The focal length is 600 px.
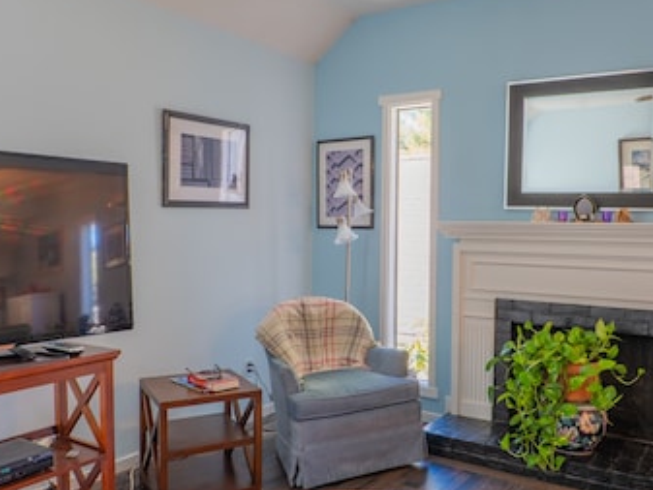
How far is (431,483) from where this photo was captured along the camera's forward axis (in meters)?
2.91

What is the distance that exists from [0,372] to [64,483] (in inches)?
27.1

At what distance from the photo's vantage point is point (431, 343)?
3798mm

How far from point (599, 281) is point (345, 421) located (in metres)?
1.49

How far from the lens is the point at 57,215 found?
230 centimetres

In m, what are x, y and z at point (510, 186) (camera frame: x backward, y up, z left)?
(-3.46, 0.34, -1.07)

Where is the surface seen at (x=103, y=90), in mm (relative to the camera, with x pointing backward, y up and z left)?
(-2881, 739, 1055)

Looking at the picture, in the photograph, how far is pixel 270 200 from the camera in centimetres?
389

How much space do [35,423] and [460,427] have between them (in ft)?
6.96

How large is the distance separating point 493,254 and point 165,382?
187 centimetres

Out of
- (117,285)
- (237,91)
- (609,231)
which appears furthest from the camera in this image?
(237,91)

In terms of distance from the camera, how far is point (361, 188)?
3989mm

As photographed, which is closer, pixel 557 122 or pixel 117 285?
pixel 117 285

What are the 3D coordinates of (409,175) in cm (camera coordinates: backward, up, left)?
(-390, 46, -55)

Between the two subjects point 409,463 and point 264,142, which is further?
point 264,142

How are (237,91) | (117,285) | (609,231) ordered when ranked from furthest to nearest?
1. (237,91)
2. (609,231)
3. (117,285)

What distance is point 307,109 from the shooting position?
4.15 m

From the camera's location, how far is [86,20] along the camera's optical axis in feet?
9.18

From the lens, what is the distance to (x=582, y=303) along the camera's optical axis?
10.3ft

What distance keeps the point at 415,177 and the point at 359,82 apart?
2.49ft

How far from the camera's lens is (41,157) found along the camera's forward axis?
7.43 ft

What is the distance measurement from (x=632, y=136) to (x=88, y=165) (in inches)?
104

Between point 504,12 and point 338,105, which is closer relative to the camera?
point 504,12
